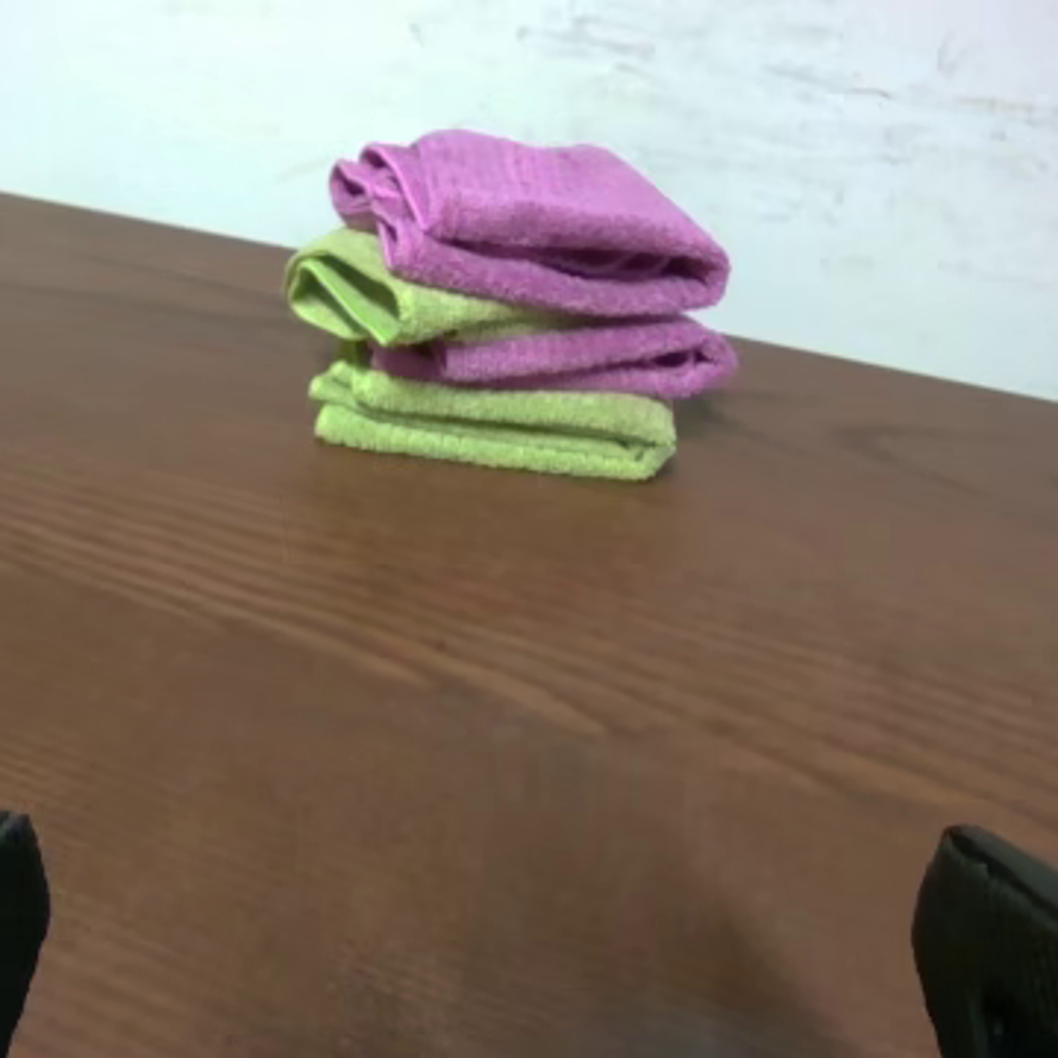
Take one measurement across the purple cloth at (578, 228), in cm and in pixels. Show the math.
True size: about 16.2 cm
Opposite edges: (334, 198), (719, 246)
Size in the image = sqrt((719 - 334)^2 + (246 - 198)^2) = 388 px
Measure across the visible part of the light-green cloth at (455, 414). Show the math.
True size: about 16.4 cm
Opposite edges: (311, 390), (673, 452)
Size in the image = sqrt((673 - 311)^2 + (452 - 390)^2) = 367 px
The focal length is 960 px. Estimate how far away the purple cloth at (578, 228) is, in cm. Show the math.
Depth = focal length * true size / size in the image = 960 * 16.2 / 388 = 40.1 cm
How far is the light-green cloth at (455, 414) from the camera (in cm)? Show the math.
Depth = focal length * true size / size in the image = 960 * 16.4 / 367 = 42.9 cm
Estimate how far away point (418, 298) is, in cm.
36.4
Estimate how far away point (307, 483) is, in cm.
41.2
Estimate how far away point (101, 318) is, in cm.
52.6
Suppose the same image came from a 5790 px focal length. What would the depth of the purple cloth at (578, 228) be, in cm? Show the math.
Depth = focal length * true size / size in the image = 5790 * 16.2 / 388 = 241.7 cm
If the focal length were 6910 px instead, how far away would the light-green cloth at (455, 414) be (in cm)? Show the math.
Depth = focal length * true size / size in the image = 6910 * 16.4 / 367 = 308.8 cm
